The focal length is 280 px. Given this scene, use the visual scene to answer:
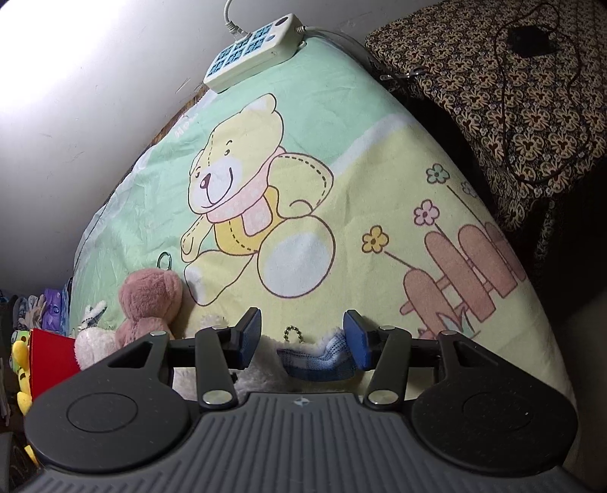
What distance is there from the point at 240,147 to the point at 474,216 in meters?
0.244

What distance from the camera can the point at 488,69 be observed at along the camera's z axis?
293mm

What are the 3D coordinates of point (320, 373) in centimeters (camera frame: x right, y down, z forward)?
(0.9, 6.3, 13.1)

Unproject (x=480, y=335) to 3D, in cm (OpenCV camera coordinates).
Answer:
(9.4, 4.7, 12.3)

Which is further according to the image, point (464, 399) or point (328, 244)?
point (328, 244)

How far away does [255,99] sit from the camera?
312mm

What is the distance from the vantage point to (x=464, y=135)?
333mm

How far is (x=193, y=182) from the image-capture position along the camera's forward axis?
327mm

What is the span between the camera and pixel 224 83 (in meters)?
0.370

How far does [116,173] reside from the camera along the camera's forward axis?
1.794 ft

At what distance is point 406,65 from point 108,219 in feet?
2.053

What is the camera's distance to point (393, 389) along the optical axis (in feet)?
0.200

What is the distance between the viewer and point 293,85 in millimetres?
283

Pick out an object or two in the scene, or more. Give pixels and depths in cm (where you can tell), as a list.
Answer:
- checked ear (319,360): 13.2 cm
- red container (49,357)

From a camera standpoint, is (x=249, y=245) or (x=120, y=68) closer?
(x=249, y=245)

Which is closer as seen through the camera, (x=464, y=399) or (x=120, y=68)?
(x=464, y=399)

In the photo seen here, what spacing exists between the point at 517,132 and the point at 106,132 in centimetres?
71.8

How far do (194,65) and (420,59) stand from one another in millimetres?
403
